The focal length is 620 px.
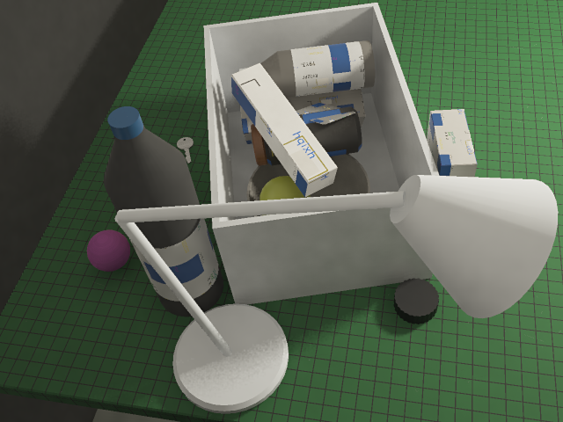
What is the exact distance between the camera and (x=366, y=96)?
3.406 ft

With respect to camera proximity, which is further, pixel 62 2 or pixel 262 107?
pixel 62 2

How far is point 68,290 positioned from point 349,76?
0.488m

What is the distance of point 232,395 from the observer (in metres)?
0.719

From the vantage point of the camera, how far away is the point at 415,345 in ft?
2.473

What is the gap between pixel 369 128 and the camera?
3.246ft

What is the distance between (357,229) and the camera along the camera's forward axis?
2.332ft

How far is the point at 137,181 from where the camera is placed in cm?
61.9

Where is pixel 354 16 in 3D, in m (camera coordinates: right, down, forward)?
(0.110, -0.291, 0.922)

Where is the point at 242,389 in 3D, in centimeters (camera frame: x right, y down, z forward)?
(-4.5, 20.7, 72.3)

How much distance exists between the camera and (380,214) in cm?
69.2

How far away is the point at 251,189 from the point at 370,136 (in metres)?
0.236

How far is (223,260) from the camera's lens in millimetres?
730

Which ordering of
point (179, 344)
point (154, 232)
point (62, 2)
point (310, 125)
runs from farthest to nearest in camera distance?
point (62, 2)
point (310, 125)
point (179, 344)
point (154, 232)

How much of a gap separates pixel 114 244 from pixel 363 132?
42.1 cm

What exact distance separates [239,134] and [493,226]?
632 millimetres
